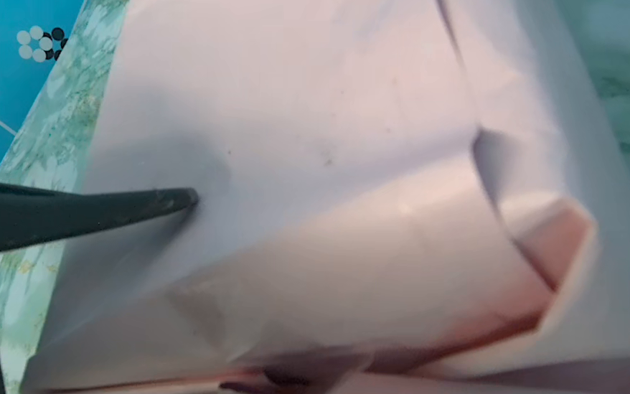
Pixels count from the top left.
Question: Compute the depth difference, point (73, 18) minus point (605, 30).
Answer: Along the viewing axis, point (73, 18) lies beyond point (605, 30) by 49.3 cm.

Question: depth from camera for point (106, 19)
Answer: Measured from the camera, point (106, 19) is 49.0 cm away.

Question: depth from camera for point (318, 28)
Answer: Measured from the camera, point (318, 28) is 10.4 cm away.

